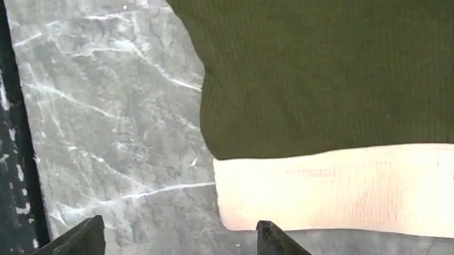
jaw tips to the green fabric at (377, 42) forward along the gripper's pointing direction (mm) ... 58
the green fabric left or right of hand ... right
